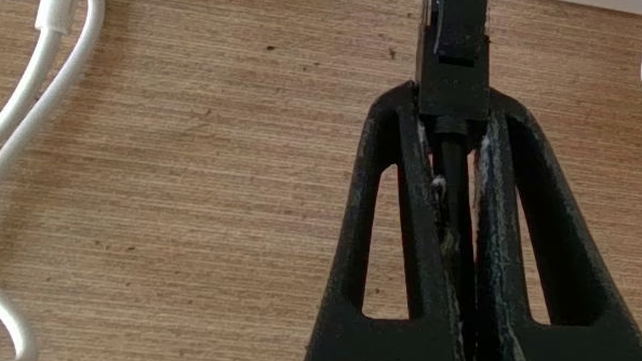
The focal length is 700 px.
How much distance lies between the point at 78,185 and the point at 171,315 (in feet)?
0.104

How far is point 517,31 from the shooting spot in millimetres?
157

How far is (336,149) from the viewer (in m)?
0.150

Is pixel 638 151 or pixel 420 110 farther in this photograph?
pixel 638 151

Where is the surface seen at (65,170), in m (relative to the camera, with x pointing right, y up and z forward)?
(-0.050, 0.002, 0.145)

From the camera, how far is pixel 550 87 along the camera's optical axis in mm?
157

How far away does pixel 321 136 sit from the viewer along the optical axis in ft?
0.492

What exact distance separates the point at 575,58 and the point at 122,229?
107 millimetres

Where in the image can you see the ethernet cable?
[455,28]

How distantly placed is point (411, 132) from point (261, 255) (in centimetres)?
5.0

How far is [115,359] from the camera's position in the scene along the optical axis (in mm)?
143

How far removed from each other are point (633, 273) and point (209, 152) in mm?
98

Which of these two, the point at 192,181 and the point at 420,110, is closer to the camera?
the point at 420,110

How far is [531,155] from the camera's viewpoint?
10.8 cm

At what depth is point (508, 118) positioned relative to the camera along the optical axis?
0.114 m

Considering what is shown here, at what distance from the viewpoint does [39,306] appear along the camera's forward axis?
0.468 ft

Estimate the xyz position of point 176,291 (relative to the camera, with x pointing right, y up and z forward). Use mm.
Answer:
(-28, -22, 145)
